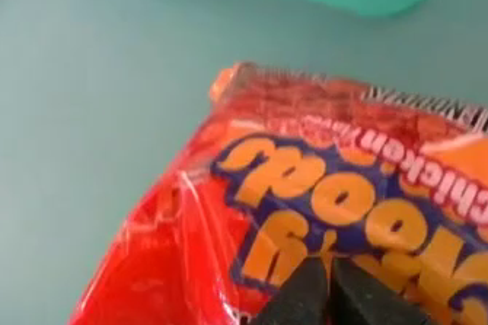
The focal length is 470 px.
With the gripper as reference, the orange-red Spicy Chicken packet at [426, 241] sits to the right.
Aligning the fingers with the orange-red Spicy Chicken packet at [426, 241], as seen in the wrist camera, takes a vertical move of 10 mm up.
The z-distance from the camera to the orange-red Spicy Chicken packet at [426, 241] is 105 mm.
